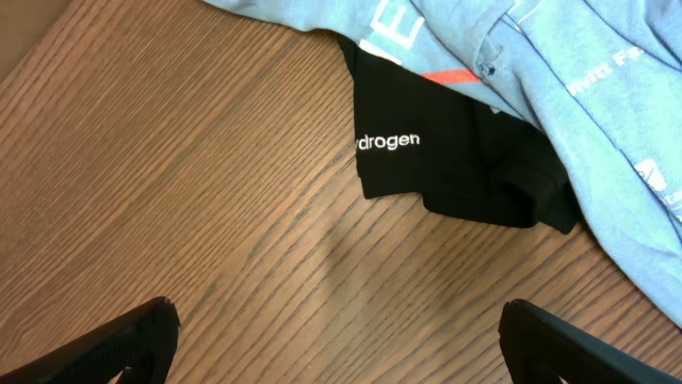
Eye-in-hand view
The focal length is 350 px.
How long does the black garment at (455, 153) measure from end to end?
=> I'd say 15 cm.
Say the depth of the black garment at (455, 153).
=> Looks like 21 cm.
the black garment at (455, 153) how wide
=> My estimate is 7 cm.
